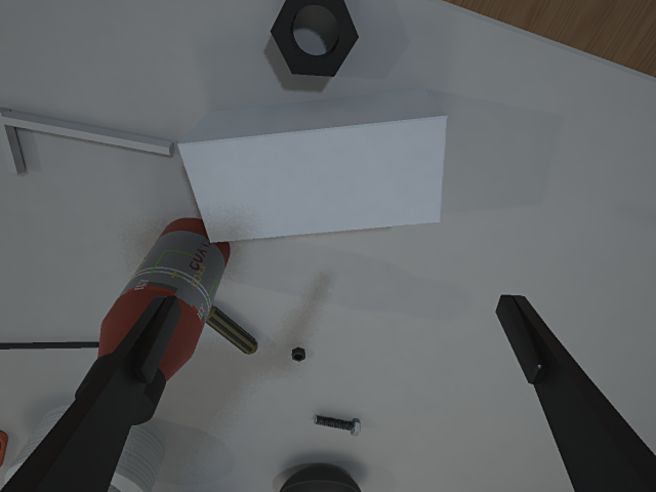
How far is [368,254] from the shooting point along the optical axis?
24.5 cm

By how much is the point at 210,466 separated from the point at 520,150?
1.334ft

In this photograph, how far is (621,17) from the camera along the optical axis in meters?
0.790

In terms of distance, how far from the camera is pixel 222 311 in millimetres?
273

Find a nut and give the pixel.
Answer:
(306, 59)

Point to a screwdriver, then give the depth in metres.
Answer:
(231,331), 0.270 metres

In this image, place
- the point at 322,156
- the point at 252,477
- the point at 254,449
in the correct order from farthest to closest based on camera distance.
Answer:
the point at 252,477
the point at 254,449
the point at 322,156

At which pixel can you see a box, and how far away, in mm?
(318, 166), 161 mm

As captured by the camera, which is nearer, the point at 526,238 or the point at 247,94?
the point at 247,94

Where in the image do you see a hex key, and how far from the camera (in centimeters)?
[69, 131], 19.5 centimeters

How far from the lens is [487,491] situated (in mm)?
424

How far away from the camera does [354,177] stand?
0.536 feet

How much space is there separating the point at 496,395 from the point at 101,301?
12.52 inches

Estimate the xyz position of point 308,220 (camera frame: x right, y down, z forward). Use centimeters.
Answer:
(-0.9, -1.1, 17.5)

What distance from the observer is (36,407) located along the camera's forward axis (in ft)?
1.120

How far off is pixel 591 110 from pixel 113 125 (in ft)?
0.800

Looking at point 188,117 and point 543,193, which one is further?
point 543,193

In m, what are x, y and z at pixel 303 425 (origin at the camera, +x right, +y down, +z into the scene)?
(-0.022, 0.165, 0.354)

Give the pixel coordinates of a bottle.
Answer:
[167,274]

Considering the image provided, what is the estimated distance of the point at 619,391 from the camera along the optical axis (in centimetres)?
32.2

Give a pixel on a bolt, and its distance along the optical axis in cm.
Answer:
(339, 423), 33.8 cm

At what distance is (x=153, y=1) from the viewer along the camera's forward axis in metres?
0.169

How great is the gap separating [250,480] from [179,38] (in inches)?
16.55
